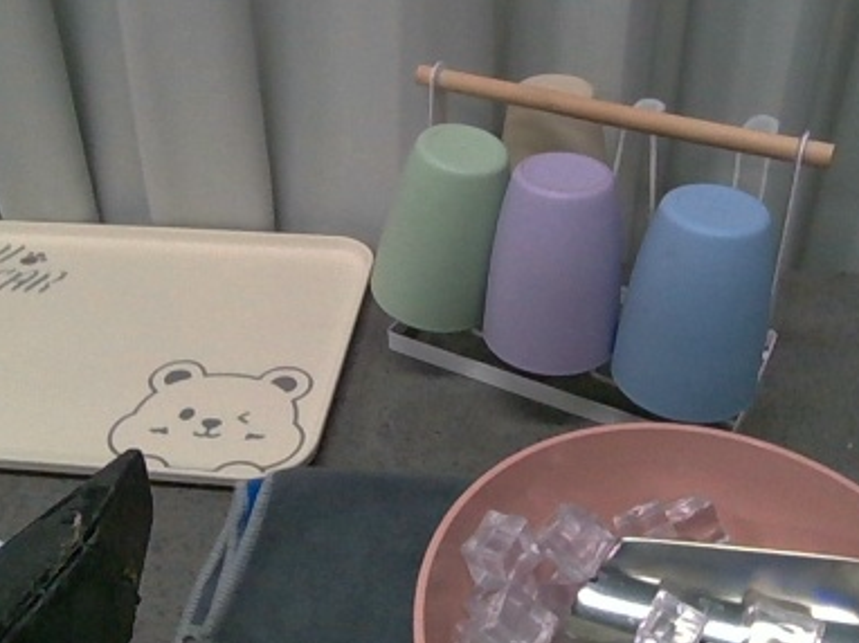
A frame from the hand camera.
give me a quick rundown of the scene Upside-down cups in pastel colours hang on a rack with a wooden bar, next to a cream tray with a bear drawing. In front there's a pink bowl holding clear ice-like cubes and a shiny metal scoop, beside a dark folded cloth. A pale curtain hangs behind everything.
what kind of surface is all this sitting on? A dark grey flat surface
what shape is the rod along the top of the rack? It's a long, straight, thin cylinder.
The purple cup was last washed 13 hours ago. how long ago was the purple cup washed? 13 hours ago
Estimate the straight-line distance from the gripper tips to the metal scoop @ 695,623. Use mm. 257 mm.
